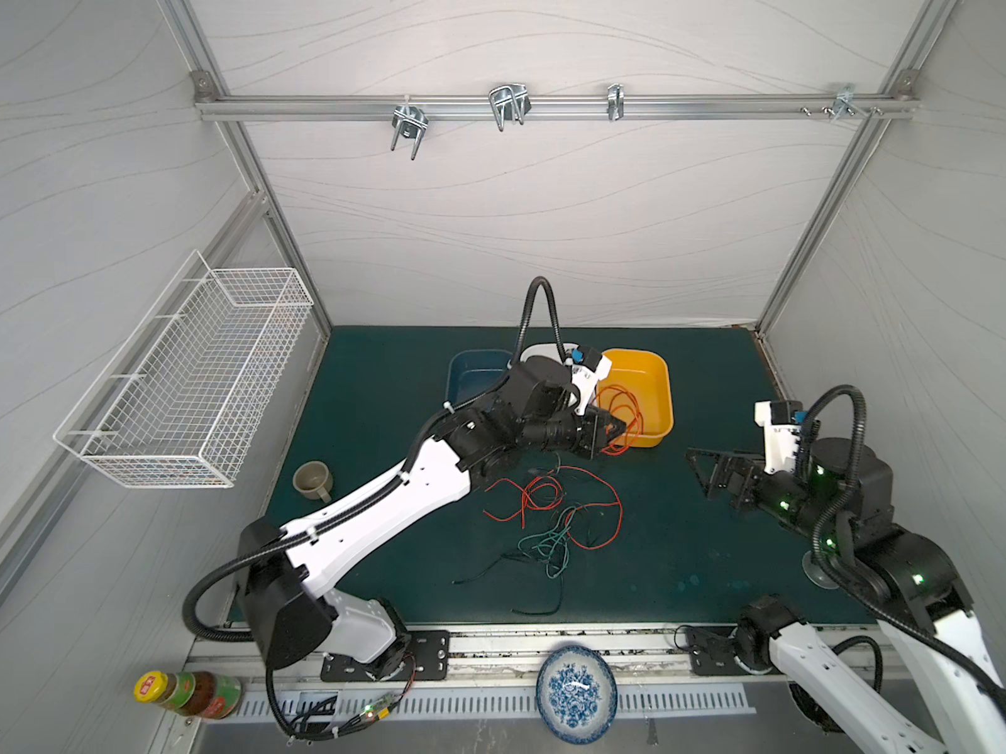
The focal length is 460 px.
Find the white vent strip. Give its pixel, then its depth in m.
(375, 705), 0.692 m
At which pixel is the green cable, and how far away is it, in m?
(552, 546), 0.835 m
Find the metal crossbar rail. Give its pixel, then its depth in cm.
(207, 105), 77.8 cm
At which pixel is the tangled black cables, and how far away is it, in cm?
(519, 552), 85.5 cm
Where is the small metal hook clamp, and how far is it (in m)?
(615, 107), 0.795 m
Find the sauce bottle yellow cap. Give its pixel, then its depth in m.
(198, 693), 0.619 m
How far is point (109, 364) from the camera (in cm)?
57.9
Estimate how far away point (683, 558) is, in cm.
85.3
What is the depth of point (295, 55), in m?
0.78
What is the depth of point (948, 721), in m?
0.41
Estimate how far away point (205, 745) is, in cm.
68.8
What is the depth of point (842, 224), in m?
0.98
